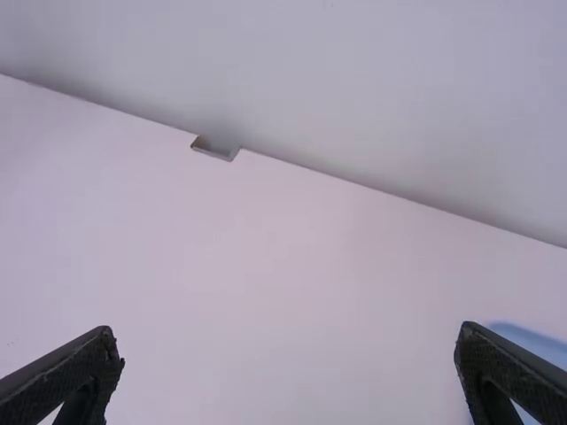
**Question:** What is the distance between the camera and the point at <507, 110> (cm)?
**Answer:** 36.8 cm

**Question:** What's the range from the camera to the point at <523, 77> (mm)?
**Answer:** 342 mm

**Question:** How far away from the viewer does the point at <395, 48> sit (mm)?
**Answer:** 359 mm

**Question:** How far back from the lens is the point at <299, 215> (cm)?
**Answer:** 42.7 cm

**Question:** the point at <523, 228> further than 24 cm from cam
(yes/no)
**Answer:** Yes

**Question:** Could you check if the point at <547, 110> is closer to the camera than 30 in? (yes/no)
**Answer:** Yes

